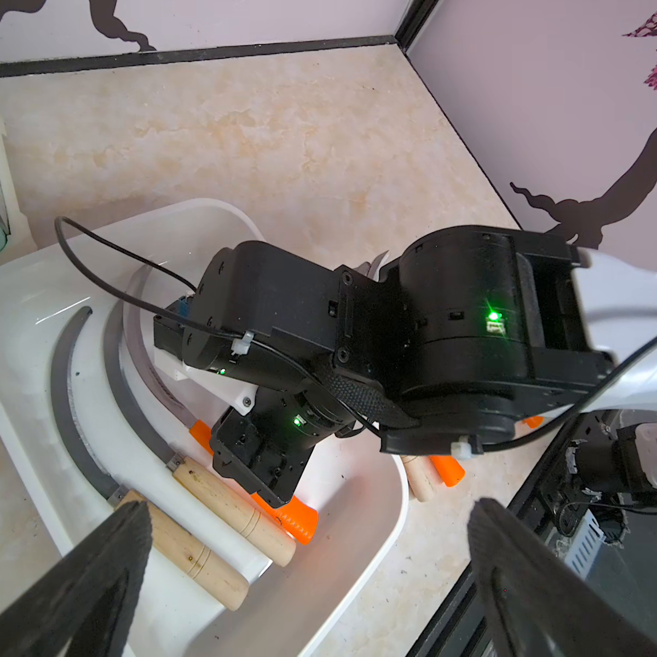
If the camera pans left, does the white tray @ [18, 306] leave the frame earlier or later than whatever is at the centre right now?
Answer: later
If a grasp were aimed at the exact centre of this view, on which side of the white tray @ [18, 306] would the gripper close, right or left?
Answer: right
